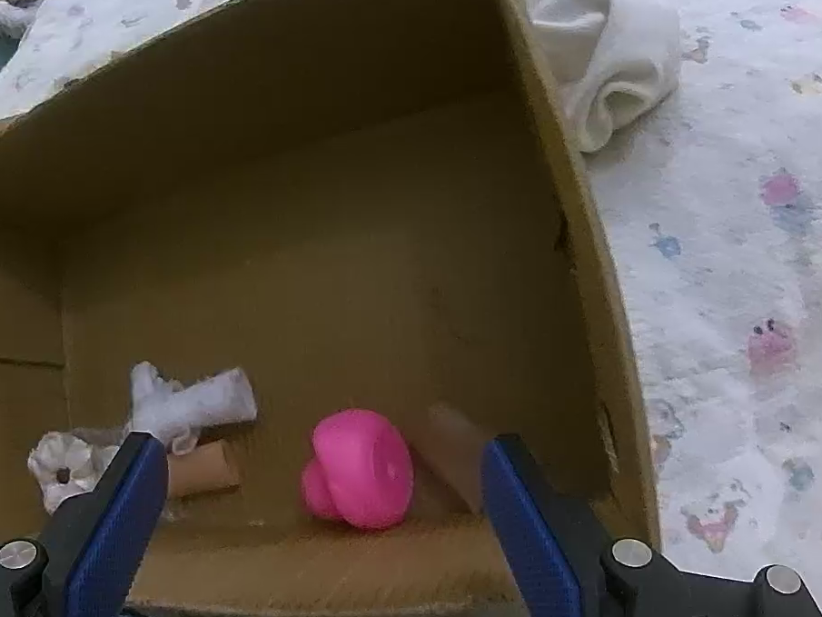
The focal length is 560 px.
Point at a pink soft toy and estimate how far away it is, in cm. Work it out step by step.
Position in the image: (360, 472)
Endpoints: (347, 521), (375, 413)
Span in pixels = √((375 − 347)² + (521 − 413)²) = 112 px
True span ≈ 4.1 cm
Distance = focal length × true span / span in pixels = 560 × 4.1 / 112 = 20.5 cm
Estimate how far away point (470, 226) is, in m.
0.23
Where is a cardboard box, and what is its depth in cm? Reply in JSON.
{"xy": [330, 189], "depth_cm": 25.2}
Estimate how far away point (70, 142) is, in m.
0.22
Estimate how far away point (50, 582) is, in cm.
6.9
